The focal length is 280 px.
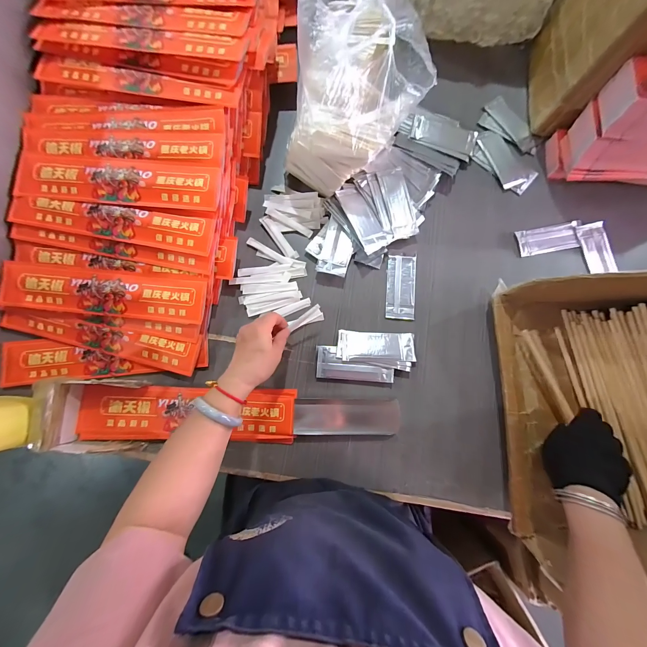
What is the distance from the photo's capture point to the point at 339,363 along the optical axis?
0.455 metres

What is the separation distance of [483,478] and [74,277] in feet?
2.400

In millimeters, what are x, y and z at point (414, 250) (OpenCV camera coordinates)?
(160, -128, 494)

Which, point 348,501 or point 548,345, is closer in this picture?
point 348,501

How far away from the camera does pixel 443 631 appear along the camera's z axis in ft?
0.645

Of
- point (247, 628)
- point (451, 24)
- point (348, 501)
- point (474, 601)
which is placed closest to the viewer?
point (247, 628)

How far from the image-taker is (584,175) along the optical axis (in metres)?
0.481

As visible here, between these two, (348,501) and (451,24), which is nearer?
(348,501)

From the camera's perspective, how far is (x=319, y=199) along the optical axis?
0.493 m

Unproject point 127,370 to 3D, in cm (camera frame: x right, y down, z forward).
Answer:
(-32.5, 7.8, 46.4)

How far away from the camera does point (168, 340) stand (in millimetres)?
458

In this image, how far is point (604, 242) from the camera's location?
0.497m

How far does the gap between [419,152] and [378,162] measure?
0.247 feet

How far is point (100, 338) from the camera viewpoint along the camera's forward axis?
462mm

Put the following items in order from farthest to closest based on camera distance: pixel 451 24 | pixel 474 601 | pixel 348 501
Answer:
pixel 451 24
pixel 348 501
pixel 474 601

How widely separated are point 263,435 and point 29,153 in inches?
23.48

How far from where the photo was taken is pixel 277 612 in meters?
0.188

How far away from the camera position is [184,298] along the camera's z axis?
1.462 feet

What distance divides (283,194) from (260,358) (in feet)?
1.007

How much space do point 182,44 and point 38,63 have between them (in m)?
0.245

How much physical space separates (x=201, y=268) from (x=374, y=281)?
0.289 m

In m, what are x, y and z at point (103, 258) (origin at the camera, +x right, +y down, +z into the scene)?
(-0.360, -0.106, 0.458)

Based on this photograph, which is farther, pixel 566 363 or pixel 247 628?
pixel 566 363
